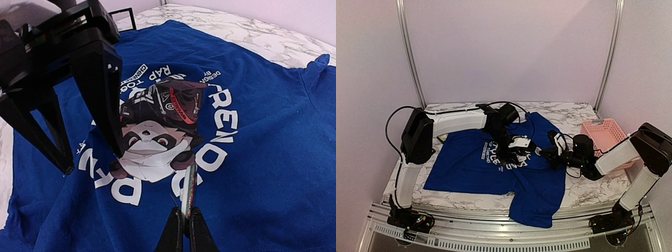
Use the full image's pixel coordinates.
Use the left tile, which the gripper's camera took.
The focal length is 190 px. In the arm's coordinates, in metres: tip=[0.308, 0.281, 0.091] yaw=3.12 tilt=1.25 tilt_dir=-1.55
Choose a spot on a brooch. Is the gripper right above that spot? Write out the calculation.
Brooch: pixel (188, 190)
Going straight down, the gripper lands at: (185, 214)
Error right in the image ≈ 0.005 m
Error up in the image ≈ 0.005 m
Image right, in the arm's axes = (cos(yaw), sin(yaw)) = (cos(3.12), sin(3.12)) = (-1.000, 0.022)
Image up, in the arm's axes = (-sin(yaw), cos(yaw)) = (-0.022, -1.000)
Move = error right × image right + error up × image up = 0.005 × (-1.000, 0.022) + 0.005 × (-0.022, -1.000) = (-0.005, -0.005) m
Target = tip + move = (0.308, 0.281) + (-0.005, -0.005) = (0.303, 0.276) m
Length of the move = √((-0.005)² + (-0.005)²) = 0.007 m
Lined up (within 0.02 m)? 0.007 < 0.02, so yes
